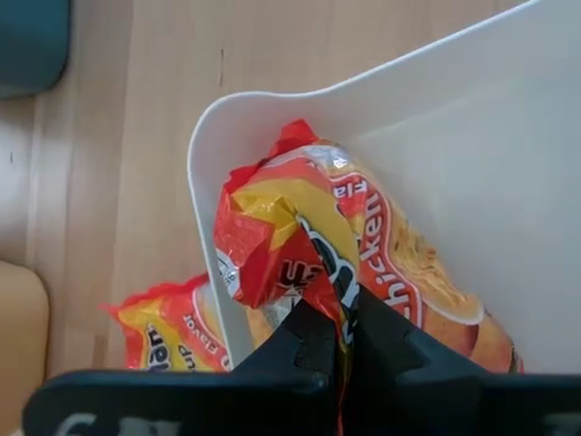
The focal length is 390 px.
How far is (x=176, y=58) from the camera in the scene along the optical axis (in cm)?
24.2

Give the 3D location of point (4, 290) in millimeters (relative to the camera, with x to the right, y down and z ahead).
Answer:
(-180, 45, 246)

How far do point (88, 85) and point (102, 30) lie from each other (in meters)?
0.04

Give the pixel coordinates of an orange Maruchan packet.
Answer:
(370, 259)

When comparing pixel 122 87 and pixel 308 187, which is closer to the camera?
pixel 308 187

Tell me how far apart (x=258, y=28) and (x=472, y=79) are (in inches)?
4.64

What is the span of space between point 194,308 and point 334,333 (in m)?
0.14

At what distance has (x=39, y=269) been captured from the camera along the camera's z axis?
292mm

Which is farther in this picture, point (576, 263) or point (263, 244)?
point (576, 263)

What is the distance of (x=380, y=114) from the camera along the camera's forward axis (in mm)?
184

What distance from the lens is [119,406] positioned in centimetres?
3.6

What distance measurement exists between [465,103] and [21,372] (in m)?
0.31

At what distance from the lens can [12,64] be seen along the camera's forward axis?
25.3cm

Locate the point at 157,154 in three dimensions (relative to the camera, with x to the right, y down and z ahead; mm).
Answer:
(-83, -40, 247)

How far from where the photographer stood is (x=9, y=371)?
24.6 centimetres

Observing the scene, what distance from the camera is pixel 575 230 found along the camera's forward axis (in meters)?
0.16

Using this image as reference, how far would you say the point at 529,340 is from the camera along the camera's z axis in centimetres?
16.3

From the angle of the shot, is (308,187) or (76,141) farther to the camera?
(76,141)
